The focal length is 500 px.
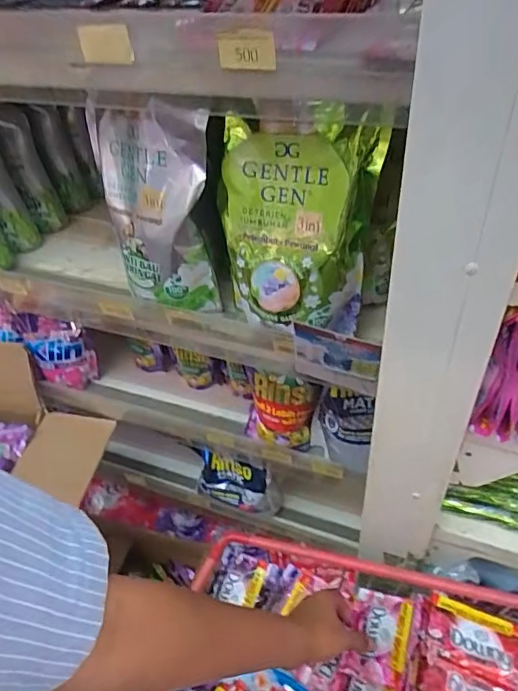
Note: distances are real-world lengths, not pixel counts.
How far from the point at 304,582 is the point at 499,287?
1.524 ft

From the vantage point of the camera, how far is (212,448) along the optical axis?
0.893 metres

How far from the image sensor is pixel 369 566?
2.013ft

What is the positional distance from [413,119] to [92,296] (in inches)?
19.28

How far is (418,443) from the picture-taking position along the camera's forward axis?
0.538m

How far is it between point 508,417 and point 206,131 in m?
0.405

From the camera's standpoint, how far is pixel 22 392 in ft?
3.135

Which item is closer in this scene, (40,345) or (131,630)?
(131,630)

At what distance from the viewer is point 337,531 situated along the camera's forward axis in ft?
3.249

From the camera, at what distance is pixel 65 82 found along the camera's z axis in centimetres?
51.9

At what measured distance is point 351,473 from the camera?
77.7 cm

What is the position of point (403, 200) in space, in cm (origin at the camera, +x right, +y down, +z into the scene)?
(10.9, -10.9, 37.0)

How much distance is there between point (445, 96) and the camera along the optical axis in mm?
307

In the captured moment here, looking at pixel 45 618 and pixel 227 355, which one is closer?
pixel 45 618

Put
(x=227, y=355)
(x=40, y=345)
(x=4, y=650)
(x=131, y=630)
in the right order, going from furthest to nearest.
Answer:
1. (x=40, y=345)
2. (x=227, y=355)
3. (x=131, y=630)
4. (x=4, y=650)

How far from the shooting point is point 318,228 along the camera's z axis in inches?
19.74

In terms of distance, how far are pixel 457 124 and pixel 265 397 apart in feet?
1.740

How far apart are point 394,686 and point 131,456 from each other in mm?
749

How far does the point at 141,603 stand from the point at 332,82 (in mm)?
446

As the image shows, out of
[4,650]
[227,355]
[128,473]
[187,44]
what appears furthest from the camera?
[128,473]

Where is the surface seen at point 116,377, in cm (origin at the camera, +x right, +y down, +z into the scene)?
(-28.2, 6.3, 99.7)

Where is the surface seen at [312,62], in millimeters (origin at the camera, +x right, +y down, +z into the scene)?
(49, -257, 451)
